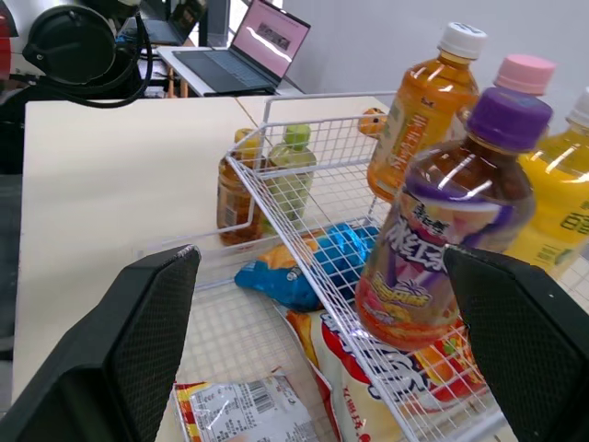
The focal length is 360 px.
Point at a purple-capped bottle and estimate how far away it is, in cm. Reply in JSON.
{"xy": [467, 195], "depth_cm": 15.7}
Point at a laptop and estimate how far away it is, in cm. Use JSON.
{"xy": [271, 36], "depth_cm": 117.6}
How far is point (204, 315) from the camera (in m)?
0.378
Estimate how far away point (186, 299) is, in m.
0.091
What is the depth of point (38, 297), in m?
0.357
